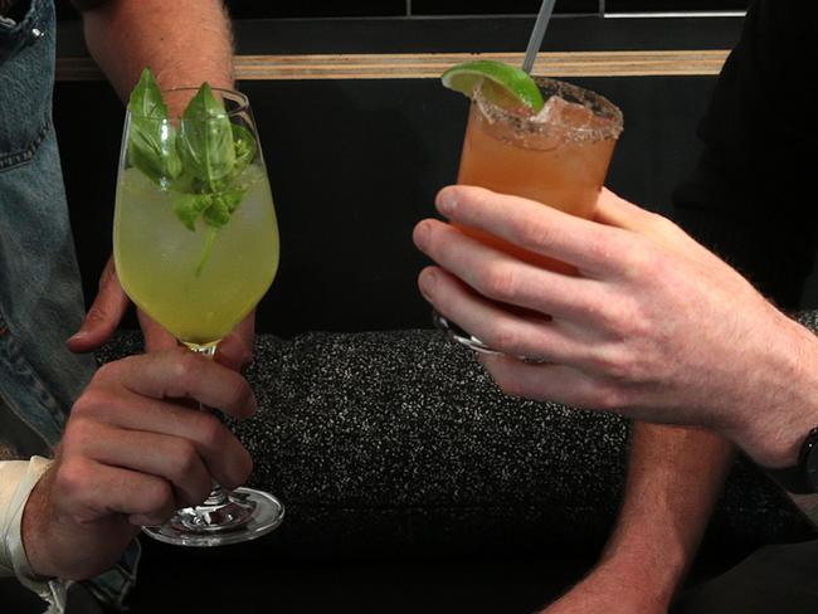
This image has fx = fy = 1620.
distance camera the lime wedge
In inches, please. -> 29.6
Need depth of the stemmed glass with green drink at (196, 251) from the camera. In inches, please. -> 31.8
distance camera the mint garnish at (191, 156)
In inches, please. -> 30.6
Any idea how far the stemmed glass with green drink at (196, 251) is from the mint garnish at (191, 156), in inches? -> 2.1
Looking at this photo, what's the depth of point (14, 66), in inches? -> 42.1
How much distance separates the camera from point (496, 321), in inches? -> 29.3
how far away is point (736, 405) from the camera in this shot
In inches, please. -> 31.9
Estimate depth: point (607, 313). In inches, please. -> 29.1
